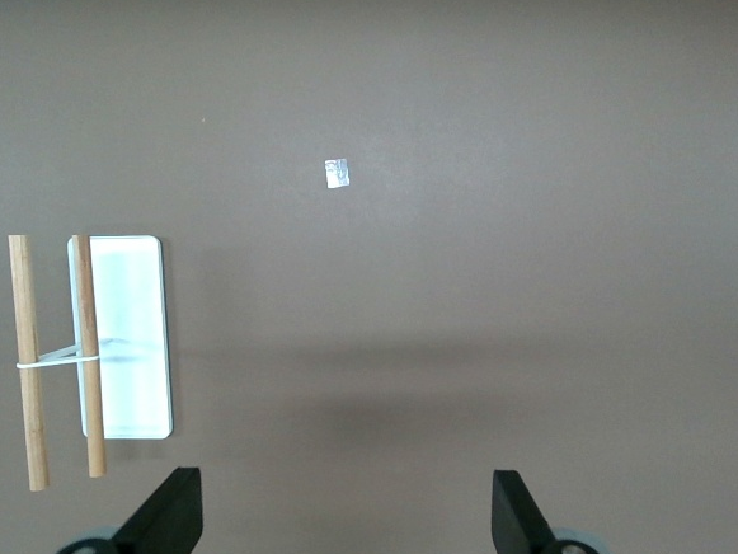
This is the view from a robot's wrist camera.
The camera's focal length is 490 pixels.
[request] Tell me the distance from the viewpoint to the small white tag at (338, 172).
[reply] 55.7 cm
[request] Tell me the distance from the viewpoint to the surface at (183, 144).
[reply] 56.5 cm
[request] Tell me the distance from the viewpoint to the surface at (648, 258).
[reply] 54.6 cm
